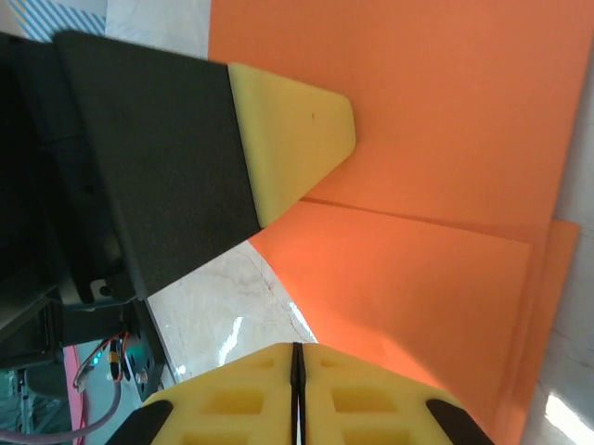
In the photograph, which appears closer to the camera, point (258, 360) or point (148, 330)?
point (258, 360)

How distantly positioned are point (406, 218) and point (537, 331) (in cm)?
4.8

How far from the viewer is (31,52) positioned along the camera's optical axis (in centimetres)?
7.4

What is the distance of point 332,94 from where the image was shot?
0.10 m

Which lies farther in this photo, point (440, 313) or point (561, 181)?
point (440, 313)

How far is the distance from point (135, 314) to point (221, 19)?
26.7 centimetres

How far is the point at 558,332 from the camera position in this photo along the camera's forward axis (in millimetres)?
90

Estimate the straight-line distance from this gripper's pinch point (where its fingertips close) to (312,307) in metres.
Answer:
0.07

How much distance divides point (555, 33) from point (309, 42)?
0.298ft

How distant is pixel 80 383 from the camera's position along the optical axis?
1.189ft

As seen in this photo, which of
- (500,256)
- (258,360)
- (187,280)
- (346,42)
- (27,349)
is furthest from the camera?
(27,349)

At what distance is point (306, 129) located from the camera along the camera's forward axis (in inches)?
3.65

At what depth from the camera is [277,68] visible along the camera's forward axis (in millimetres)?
169

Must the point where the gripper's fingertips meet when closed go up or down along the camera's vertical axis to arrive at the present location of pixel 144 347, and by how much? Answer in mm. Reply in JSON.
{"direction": "down", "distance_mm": 77}

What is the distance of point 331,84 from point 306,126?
59 mm

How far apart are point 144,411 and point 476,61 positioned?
116 mm

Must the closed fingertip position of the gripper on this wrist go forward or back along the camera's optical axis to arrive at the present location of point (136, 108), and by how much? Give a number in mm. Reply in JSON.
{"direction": "back", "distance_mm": 21}

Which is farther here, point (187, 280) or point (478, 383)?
point (187, 280)

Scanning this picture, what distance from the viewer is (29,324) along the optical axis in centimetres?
30.3

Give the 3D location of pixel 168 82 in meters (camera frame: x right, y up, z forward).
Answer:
(-0.025, 0.028, 0.072)

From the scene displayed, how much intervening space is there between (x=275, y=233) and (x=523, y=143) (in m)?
0.11

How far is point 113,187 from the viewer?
7.4 centimetres

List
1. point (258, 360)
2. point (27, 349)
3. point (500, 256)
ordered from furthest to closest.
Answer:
1. point (27, 349)
2. point (500, 256)
3. point (258, 360)

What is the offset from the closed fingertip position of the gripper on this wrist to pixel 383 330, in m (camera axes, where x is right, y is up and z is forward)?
(0.031, -0.004, 0.039)

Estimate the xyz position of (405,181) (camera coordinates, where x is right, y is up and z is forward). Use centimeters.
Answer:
(3.7, 1.4, 12.0)

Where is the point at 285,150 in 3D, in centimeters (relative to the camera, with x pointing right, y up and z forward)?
(-0.2, 1.7, 8.5)

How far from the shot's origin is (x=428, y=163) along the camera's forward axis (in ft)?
0.37
